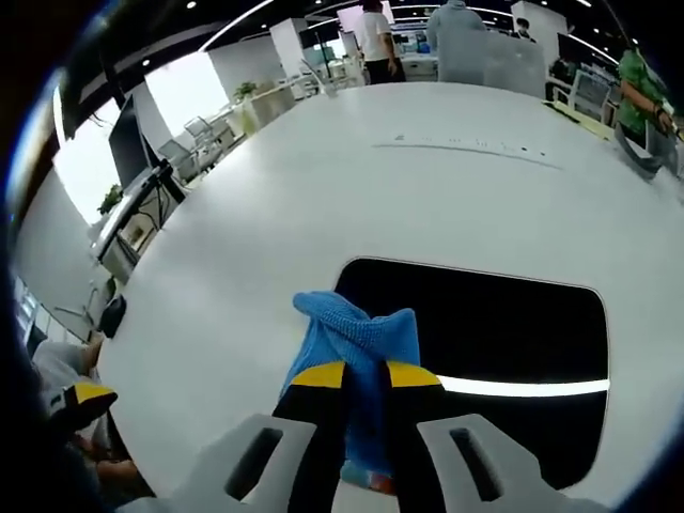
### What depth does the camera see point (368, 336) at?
0.110 metres

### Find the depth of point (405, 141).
0.297 metres

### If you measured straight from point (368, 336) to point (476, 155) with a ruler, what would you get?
0.272 metres

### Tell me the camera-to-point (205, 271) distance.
0.228 metres

